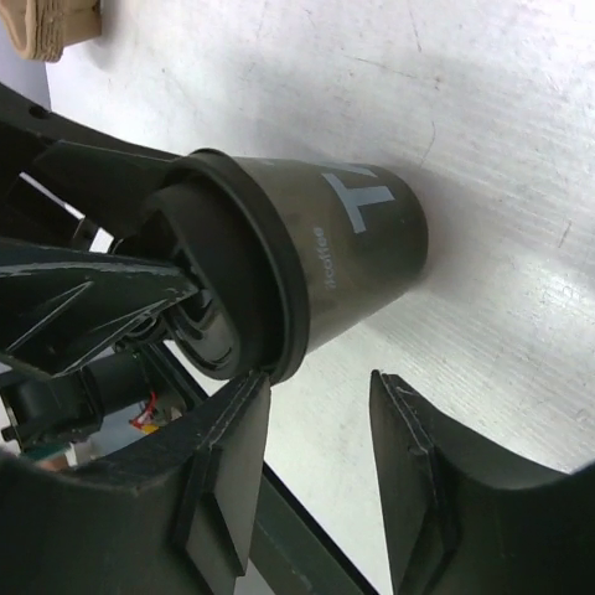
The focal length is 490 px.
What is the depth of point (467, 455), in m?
0.078
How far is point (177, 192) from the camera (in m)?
0.160
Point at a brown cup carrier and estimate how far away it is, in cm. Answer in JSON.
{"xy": [41, 25], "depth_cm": 36.6}
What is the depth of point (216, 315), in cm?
17.1
